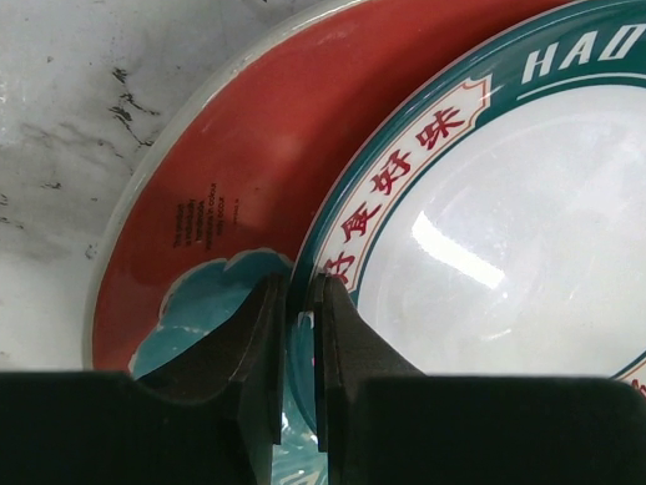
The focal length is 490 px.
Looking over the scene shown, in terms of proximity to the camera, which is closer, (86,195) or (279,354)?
(279,354)

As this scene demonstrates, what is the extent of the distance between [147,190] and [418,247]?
0.092 meters

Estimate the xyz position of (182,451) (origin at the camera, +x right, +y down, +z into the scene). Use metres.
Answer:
(-0.012, 0.018, 0.043)

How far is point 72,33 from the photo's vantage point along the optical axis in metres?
0.114

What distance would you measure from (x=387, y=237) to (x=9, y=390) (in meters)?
0.131

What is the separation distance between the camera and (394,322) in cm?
18.0

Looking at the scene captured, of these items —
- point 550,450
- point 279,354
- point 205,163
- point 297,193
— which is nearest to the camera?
point 550,450

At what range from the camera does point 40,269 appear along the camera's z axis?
140 millimetres

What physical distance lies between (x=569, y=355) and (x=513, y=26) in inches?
6.01

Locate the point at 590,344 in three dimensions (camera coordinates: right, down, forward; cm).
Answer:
(11.7, 4.5, 21.4)

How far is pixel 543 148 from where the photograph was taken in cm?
15.7

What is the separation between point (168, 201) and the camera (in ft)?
0.387

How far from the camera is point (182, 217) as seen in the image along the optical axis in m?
0.125

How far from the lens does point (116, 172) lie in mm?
134

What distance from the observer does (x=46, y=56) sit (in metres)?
0.114

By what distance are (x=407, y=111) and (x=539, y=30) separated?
40 mm

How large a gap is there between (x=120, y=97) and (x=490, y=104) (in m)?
0.101

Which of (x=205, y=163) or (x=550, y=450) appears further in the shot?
(x=205, y=163)

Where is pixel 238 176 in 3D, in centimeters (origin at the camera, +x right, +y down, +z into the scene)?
(-2.2, -1.7, 12.8)

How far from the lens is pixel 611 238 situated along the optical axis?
0.189 m

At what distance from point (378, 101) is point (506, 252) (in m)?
0.085

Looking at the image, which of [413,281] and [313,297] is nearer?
[313,297]

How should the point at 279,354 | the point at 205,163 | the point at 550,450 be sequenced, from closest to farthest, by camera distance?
the point at 550,450 < the point at 279,354 < the point at 205,163
